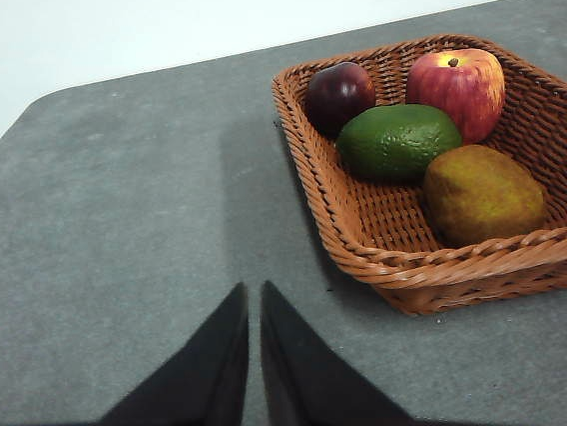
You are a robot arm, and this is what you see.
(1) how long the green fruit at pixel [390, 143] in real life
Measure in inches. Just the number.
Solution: 3.4
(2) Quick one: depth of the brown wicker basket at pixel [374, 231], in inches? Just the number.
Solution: 11.7
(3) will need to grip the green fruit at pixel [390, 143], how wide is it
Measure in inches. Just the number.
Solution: 2.1
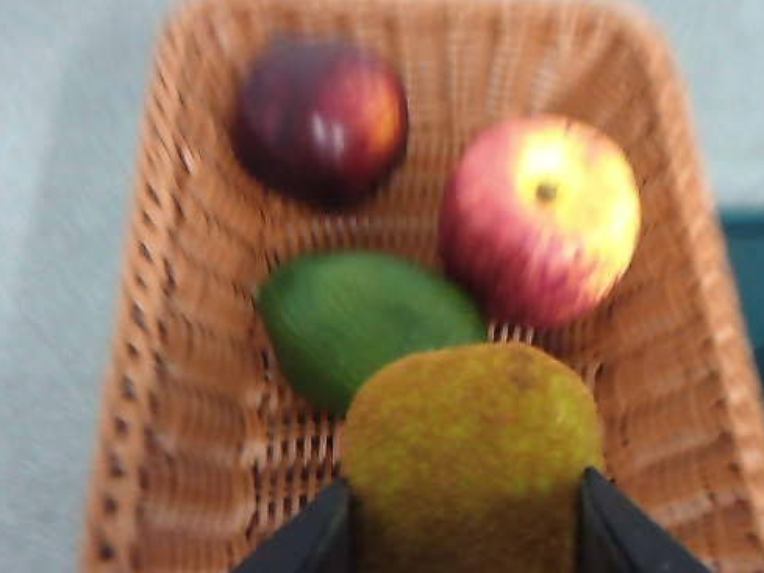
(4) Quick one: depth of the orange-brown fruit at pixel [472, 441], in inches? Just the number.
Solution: 4.4
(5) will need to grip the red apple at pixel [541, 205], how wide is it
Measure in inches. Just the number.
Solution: 2.6
